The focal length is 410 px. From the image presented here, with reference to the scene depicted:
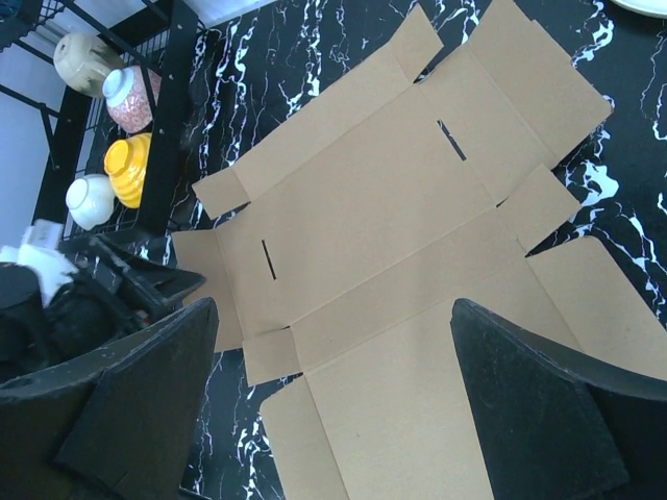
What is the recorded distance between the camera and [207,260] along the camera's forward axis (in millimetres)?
535

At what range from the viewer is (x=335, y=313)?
0.445 meters

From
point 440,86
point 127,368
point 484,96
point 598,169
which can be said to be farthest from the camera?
point 440,86

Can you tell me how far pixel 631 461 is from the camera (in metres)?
0.060

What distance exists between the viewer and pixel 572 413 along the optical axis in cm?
7.3

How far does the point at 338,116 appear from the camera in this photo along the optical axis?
50.6 cm

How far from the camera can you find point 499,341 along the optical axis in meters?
0.106

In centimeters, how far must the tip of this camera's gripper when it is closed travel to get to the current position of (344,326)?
29.2

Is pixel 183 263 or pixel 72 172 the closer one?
pixel 183 263

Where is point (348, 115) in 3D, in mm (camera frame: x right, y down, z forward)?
(13, -171, 499)

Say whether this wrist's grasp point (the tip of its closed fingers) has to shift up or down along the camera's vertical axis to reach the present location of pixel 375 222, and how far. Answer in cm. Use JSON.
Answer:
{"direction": "up", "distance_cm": 5.4}

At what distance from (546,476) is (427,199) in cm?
36.1

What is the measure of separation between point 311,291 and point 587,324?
271mm

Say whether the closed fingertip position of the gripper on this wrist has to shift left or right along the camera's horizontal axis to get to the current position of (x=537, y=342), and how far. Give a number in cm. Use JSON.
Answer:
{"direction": "right", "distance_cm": 5.1}

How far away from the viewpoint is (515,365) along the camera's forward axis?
0.317 ft

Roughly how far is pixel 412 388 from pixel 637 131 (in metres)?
0.300

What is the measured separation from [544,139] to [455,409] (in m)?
0.260

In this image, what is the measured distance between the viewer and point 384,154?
0.463m

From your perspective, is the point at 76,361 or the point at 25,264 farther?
the point at 25,264

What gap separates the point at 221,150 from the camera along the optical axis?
1.982ft

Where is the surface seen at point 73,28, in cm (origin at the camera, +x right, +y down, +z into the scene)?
(-50.1, -42.9, 76.6)

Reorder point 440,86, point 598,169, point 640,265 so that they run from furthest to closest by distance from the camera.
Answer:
point 440,86 → point 598,169 → point 640,265

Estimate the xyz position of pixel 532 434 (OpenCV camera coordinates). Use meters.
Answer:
(0.043, 0.039, 0.088)

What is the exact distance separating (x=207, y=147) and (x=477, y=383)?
1.934 feet

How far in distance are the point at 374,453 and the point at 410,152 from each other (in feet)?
1.020

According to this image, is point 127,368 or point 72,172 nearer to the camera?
point 127,368

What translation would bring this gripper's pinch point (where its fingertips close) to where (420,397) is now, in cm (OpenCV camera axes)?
(7.9, 11.4, 23.0)
